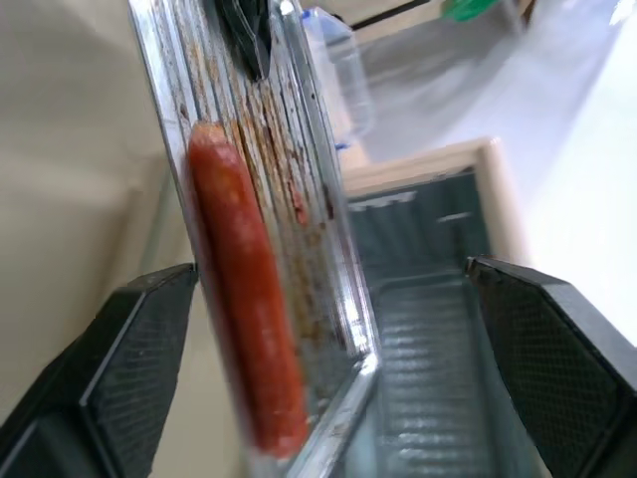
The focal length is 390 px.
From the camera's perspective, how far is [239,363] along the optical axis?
98 millimetres

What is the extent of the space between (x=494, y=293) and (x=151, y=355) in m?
0.07

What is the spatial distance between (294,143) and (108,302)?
0.440ft

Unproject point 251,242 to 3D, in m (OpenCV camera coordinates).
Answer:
(-0.015, 0.001, 0.098)

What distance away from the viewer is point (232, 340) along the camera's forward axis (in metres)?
0.10

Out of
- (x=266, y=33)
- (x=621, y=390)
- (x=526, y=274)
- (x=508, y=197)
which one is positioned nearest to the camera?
(x=621, y=390)

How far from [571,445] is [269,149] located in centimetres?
14.3

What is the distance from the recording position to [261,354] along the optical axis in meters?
0.10

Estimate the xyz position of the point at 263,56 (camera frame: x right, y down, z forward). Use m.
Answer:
(-0.021, -0.077, 0.165)

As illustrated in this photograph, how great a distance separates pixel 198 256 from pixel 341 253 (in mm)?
133

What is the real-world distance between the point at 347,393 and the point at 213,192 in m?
0.13

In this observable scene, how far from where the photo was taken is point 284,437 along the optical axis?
9.8 centimetres

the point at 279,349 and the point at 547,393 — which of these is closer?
the point at 547,393

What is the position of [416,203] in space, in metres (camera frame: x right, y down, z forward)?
(0.088, -0.030, 0.337)

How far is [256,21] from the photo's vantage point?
6.39 inches

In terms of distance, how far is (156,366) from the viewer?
0.241 feet

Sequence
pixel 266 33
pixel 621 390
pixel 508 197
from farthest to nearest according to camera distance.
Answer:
pixel 508 197
pixel 266 33
pixel 621 390

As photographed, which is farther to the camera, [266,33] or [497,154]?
[497,154]

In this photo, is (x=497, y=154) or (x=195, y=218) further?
(x=497, y=154)

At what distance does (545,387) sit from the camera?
68 millimetres

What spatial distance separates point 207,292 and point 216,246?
1.2cm

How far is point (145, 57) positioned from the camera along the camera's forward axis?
99 mm

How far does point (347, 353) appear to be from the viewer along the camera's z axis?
200 mm
